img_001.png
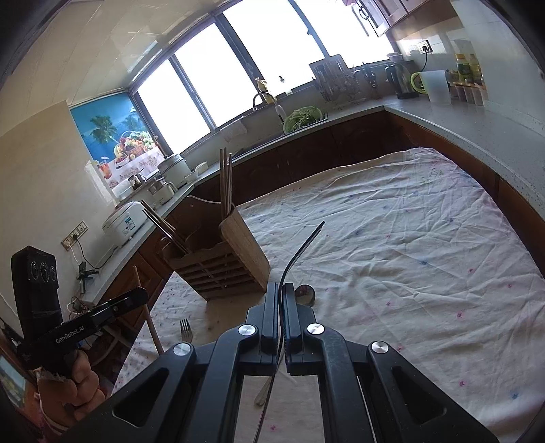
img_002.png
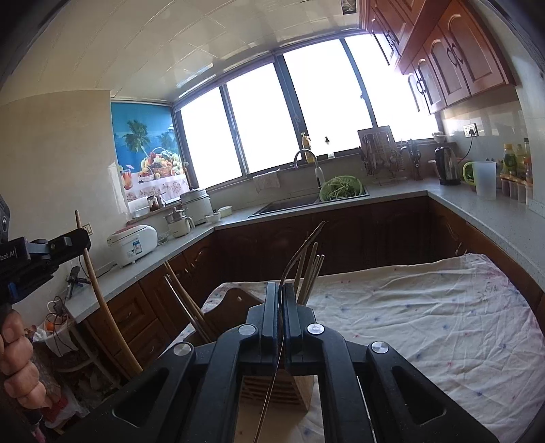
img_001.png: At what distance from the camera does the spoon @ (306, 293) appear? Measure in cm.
28.6 centimetres.

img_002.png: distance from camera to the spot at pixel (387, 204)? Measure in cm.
103.4 centimetres.

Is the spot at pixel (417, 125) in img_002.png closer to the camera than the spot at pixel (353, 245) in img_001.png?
No.

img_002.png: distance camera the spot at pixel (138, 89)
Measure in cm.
132.2 centimetres.

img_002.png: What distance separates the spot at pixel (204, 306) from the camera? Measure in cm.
55.7 centimetres.

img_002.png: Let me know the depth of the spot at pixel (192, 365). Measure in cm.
6.1 centimetres.

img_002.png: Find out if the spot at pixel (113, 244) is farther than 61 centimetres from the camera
Yes.

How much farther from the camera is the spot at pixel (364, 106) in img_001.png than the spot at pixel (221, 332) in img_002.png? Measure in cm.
78.7 centimetres.

